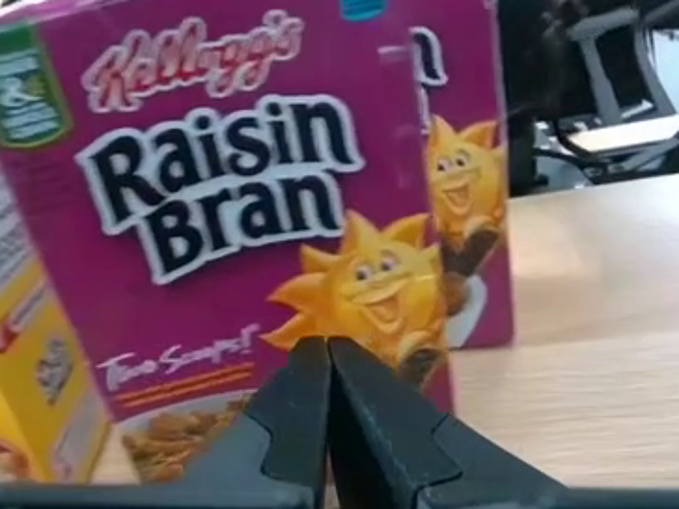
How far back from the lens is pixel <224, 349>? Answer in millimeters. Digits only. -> 118
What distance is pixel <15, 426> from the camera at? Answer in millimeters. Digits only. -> 137
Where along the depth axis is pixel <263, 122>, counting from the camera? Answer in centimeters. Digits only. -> 10.2
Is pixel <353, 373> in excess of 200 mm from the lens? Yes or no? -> no
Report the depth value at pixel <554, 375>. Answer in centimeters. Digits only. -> 18.7
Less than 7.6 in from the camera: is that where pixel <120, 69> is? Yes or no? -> yes
